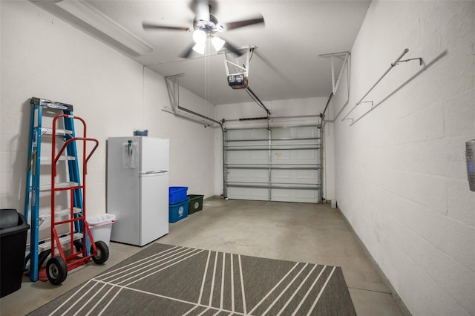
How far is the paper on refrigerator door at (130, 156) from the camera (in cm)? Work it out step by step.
Edge pixels: (130, 140), (131, 168)
Physical size ≈ 40.6 cm
Size in pixels = √((131 − 130)² + (168 − 140)²) = 28 px
Focal length ≈ 210 px
Distance from the camera = focal length × physical size ÷ size in pixels = 210 × 40.6 ÷ 28 = 304.5 cm
